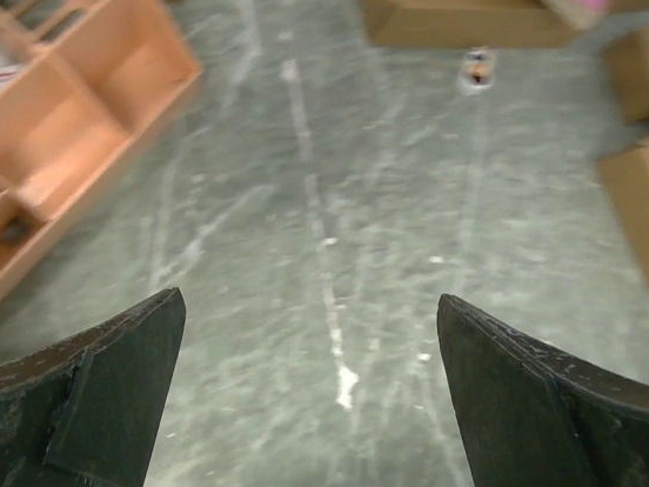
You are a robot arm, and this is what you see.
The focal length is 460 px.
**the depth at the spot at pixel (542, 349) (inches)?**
around 4.0 inches

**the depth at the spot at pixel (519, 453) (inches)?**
around 3.7 inches

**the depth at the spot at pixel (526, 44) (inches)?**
around 20.5 inches

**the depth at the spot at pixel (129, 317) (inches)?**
around 4.6 inches

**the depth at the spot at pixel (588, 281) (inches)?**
around 20.3 inches

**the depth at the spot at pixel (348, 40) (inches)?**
around 18.0 inches

